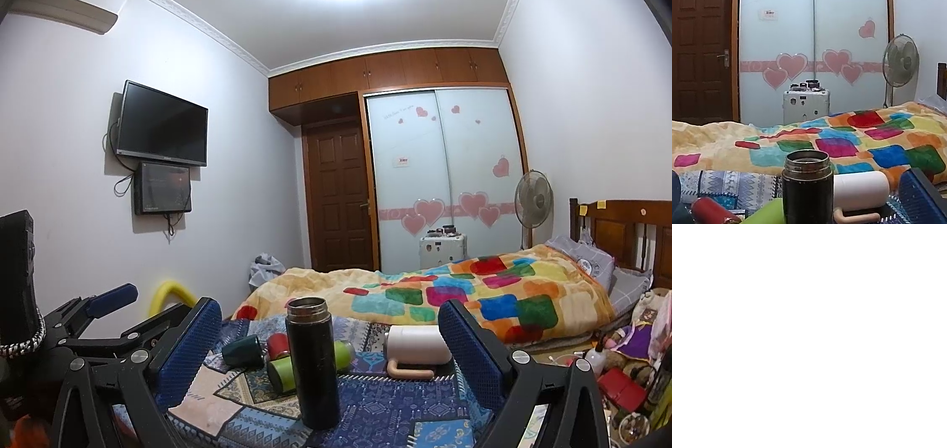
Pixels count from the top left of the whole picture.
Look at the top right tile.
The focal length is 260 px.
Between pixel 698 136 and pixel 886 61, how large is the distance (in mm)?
1496

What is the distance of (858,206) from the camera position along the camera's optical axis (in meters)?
0.528

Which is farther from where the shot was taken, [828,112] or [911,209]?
[828,112]

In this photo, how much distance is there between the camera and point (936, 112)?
4.508 feet

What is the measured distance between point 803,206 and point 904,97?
2.324 m

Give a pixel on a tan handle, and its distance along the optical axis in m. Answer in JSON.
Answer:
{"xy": [860, 219], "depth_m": 0.496}

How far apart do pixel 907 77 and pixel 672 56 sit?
2454 millimetres

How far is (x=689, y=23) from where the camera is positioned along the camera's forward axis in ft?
8.624

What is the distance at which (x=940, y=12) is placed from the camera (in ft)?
5.744

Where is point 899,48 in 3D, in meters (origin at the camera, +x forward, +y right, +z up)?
(1.996, 0.731, 0.500)

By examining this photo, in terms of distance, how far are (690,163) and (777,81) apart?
166.6cm

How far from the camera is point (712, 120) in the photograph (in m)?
2.872

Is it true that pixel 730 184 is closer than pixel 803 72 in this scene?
Yes

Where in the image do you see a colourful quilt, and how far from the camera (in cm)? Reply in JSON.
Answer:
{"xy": [833, 140], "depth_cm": 110.2}

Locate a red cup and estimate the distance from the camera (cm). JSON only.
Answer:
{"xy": [715, 216], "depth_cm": 43.0}

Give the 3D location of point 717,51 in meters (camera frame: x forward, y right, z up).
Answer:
(2.751, -1.010, 0.662)

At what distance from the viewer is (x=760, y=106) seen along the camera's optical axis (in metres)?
2.389

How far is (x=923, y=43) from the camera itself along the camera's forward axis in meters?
2.037

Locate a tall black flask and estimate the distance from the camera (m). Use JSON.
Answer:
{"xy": [806, 222], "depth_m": 0.298}

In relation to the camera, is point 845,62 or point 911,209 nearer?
point 911,209

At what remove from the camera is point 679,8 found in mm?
2573
